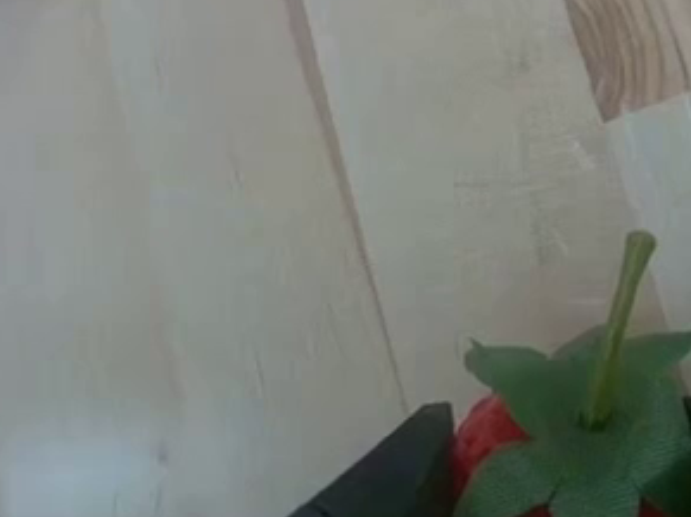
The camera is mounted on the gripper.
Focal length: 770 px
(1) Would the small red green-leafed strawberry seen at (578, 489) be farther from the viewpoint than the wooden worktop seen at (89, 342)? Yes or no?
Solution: No
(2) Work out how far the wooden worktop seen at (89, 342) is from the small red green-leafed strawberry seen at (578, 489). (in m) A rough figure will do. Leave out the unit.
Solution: 0.11
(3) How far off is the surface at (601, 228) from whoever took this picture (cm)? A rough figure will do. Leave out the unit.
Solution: 11
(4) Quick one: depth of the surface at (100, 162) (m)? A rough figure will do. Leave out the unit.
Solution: 0.16
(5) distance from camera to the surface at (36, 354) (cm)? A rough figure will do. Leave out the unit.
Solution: 17
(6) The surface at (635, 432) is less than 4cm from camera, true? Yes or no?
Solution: No
